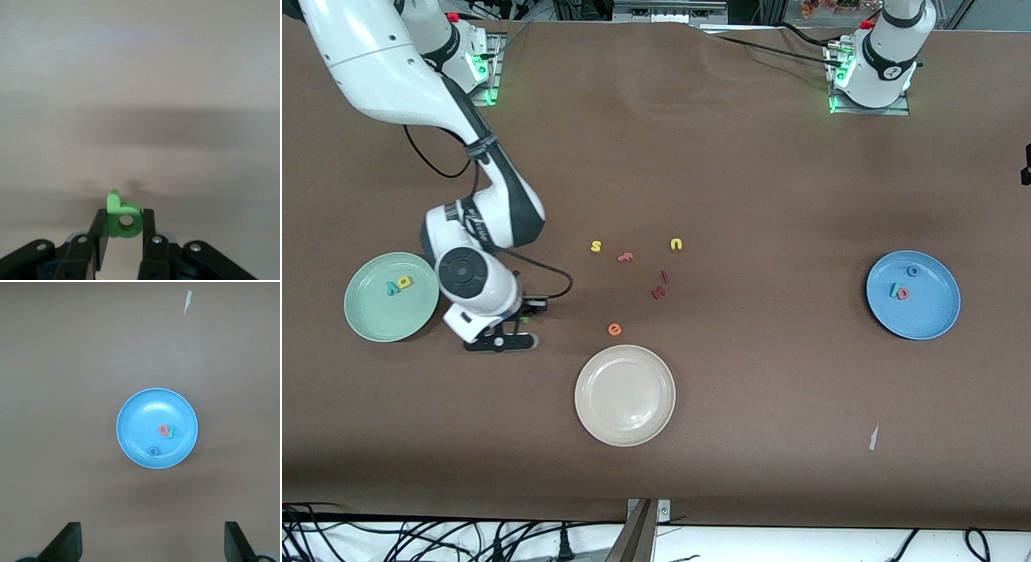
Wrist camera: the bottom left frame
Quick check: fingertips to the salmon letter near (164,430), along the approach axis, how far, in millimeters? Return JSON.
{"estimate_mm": 448}

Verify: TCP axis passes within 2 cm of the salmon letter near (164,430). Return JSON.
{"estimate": false}

